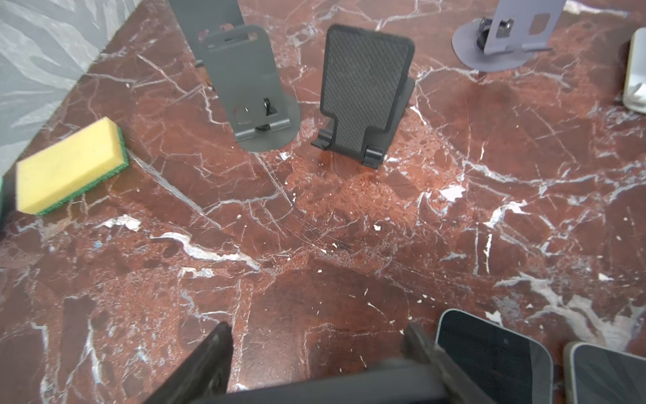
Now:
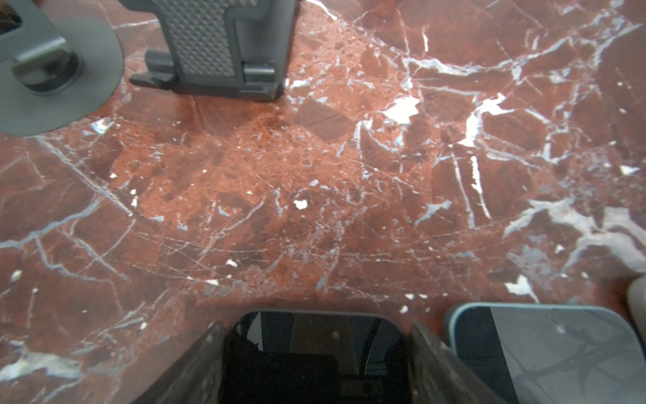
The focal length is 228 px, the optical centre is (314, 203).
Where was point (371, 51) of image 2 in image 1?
[443, 150]
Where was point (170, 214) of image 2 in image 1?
[309, 211]
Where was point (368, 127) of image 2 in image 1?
[427, 197]
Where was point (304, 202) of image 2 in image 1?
[379, 227]
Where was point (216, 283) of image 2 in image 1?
[325, 252]
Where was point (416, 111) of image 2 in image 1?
[461, 196]
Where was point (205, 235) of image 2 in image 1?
[324, 227]
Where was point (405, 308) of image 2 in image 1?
[420, 301]
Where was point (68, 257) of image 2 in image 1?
[261, 216]
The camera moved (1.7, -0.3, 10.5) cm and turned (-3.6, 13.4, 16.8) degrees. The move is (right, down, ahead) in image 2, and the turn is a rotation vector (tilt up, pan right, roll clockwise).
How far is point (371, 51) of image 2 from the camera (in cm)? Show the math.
Same point in image 1: (443, 150)
Lens distortion: small, but non-square pixels can throw off triangulation
Depth ≈ 14.4 cm
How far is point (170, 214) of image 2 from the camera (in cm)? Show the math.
Same point in image 1: (309, 211)
Lens distortion: small
Without the rotation = (309, 211) rotated by (3.6, -13.4, -16.8) degrees = (256, 206)
Shift in x = 256 − 170 = 86 px
Pixels from centre = 256 − 314 = -58 px
Depth = (focal length × move right − pixels from centre × move ahead) / shift = (228 × 1.7 − (-58) × 10.5) / 86 = (387.6 − (-609)) / 86 = 996.6 / 86 = 11.6 cm
